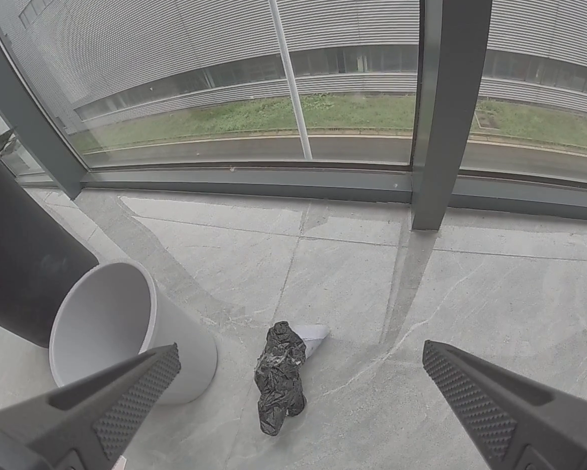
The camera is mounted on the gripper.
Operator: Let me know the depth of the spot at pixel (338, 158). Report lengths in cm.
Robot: roughly 67.3cm
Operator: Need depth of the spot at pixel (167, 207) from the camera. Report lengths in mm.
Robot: roughly 823mm
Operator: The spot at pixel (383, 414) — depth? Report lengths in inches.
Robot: roughly 15.0in
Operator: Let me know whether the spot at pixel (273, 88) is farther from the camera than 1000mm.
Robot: nope
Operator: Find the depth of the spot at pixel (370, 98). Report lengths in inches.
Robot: roughly 20.0in
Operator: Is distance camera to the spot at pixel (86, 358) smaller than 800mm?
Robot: yep
